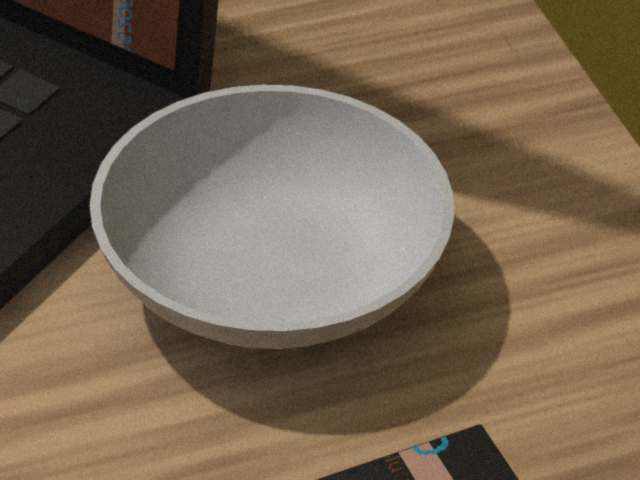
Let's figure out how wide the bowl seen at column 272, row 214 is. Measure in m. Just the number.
0.103
